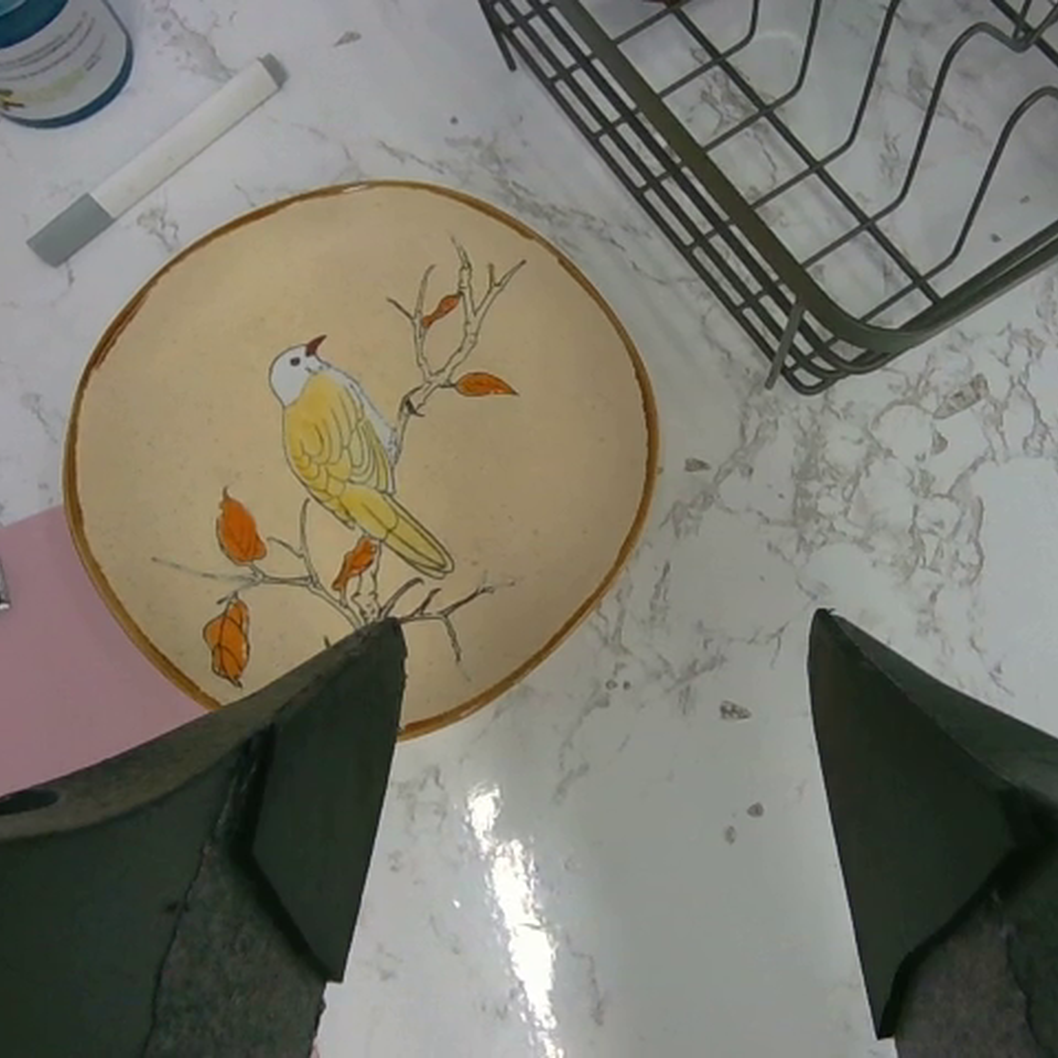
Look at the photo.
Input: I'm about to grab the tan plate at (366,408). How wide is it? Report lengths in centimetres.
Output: 19.4 centimetres
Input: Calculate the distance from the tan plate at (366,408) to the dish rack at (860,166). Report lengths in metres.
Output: 0.221 metres
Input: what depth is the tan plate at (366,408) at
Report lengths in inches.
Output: 12.3 inches
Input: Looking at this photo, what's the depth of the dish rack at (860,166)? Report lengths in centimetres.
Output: 35.2 centimetres
